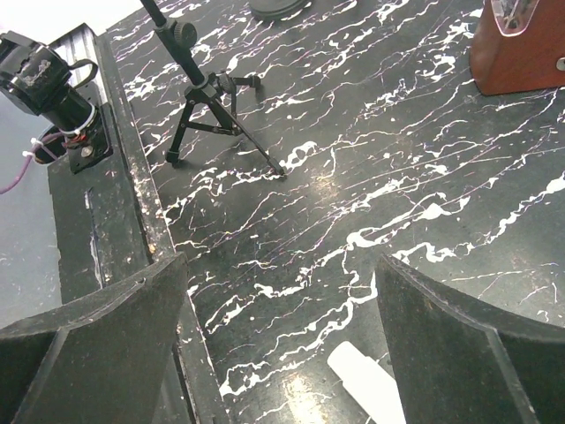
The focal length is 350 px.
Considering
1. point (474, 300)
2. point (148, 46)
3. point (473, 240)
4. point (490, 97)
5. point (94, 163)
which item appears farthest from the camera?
point (148, 46)

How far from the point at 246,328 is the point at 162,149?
282 mm

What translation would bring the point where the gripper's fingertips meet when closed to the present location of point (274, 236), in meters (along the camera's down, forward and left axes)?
(0.002, 0.218, 0.008)

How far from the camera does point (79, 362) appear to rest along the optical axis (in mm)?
71

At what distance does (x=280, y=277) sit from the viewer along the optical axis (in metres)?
0.344

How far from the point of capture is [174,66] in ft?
1.847

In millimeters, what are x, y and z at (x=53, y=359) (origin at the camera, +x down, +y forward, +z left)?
(27, 63, 42)

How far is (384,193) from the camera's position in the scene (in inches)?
13.81

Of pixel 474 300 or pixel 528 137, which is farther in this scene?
pixel 528 137

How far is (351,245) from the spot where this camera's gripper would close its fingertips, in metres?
0.200

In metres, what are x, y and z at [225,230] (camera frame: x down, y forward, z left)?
(0.016, 0.389, 0.064)

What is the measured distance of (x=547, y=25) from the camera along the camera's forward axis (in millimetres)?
299

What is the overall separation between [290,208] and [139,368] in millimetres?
286

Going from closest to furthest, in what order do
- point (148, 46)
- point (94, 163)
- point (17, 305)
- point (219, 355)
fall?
point (219, 355) → point (17, 305) → point (94, 163) → point (148, 46)

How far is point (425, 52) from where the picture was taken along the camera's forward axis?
418 mm

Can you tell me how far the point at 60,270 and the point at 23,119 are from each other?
14.72 inches

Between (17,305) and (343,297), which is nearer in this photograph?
(343,297)

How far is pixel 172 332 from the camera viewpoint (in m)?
0.130

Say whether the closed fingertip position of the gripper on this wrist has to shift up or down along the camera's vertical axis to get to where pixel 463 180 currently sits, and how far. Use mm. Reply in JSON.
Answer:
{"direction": "up", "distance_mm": 53}

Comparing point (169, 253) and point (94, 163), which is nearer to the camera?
point (169, 253)

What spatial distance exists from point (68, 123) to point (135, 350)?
538 millimetres

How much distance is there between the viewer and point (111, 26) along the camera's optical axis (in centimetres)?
69.6

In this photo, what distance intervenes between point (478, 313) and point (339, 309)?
239 millimetres

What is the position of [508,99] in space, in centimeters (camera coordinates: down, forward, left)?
(-12.1, 35.6, -23.5)

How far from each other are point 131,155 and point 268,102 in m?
0.216

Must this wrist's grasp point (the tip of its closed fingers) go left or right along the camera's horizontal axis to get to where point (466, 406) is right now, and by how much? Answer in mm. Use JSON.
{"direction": "right", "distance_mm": 42}

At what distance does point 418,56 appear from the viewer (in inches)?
16.48
